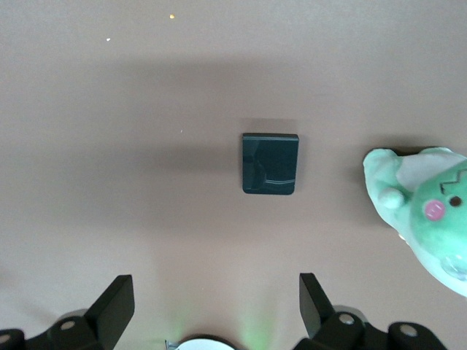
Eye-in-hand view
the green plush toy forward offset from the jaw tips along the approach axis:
3.7 inches
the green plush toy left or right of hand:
Right
